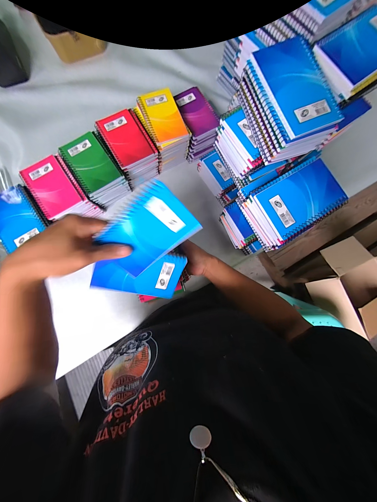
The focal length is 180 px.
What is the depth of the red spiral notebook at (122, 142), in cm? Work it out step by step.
Opposite edges: (111, 114), (140, 161)
Real size ≈ 12.6 cm
Size in pixels = √((140 - 111)² + (161 - 114)²) = 55 px
Distance from the camera = focal length × real size / size in pixels = 180 × 12.6 / 55 = 41.2 cm
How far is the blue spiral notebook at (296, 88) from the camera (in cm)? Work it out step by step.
Opposite edges: (274, 44), (318, 131)
Real size ≈ 13.1 cm
Size in pixels = √((318 - 274)² + (131 - 44)²) = 97 px
Distance from the camera = focal length × real size / size in pixels = 180 × 13.1 / 97 = 24.3 cm
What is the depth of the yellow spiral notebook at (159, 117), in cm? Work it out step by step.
Opposite edges: (151, 92), (173, 142)
Real size ≈ 13.0 cm
Size in pixels = √((173 - 151)² + (142 - 92)²) = 55 px
Distance from the camera = focal length × real size / size in pixels = 180 × 13.0 / 55 = 42.5 cm
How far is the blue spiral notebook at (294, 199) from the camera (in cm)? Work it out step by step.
Opposite edges: (267, 221), (336, 180)
Real size ≈ 12.5 cm
Size in pixels = √((336 - 267)² + (221 - 180)²) = 80 px
Distance from the camera = focal length × real size / size in pixels = 180 × 12.5 / 80 = 28.1 cm
